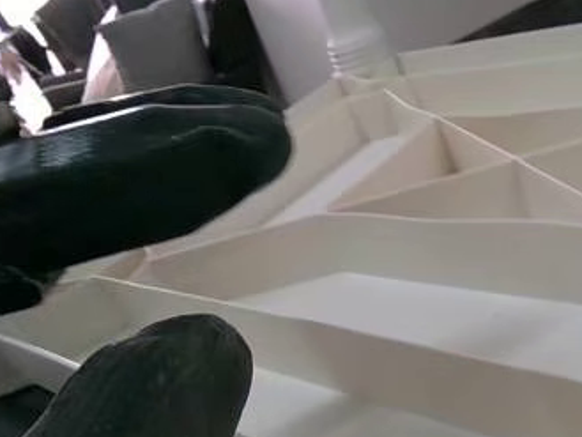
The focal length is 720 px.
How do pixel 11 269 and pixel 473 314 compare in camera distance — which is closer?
pixel 11 269

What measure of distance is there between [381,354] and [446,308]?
61 mm

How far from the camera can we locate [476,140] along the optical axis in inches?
12.59

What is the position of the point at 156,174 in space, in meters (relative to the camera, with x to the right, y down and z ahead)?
(-0.026, -0.008, 0.146)

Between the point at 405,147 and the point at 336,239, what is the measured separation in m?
0.065

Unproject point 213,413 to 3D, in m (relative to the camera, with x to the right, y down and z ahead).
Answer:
(-0.010, 0.025, 0.092)

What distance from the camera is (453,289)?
0.274 m

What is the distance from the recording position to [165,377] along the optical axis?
0.080 m

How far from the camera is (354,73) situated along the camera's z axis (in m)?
0.460

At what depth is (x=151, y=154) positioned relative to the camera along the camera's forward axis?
0.145m

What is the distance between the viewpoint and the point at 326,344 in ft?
0.745

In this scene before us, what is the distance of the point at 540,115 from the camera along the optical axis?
0.315 meters

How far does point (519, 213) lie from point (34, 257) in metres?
0.194

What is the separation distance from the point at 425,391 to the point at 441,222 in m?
0.074

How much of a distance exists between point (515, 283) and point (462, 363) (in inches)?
2.85

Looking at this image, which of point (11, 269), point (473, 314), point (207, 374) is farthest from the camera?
point (473, 314)

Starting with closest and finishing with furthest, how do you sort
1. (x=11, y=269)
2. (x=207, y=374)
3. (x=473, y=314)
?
(x=207, y=374) < (x=11, y=269) < (x=473, y=314)

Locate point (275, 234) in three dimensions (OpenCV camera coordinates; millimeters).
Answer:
(-6, 7, 314)

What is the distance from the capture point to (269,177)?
0.146 meters

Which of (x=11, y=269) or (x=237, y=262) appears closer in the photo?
(x=11, y=269)

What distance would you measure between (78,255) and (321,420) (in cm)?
10.8

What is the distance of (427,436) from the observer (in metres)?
0.210
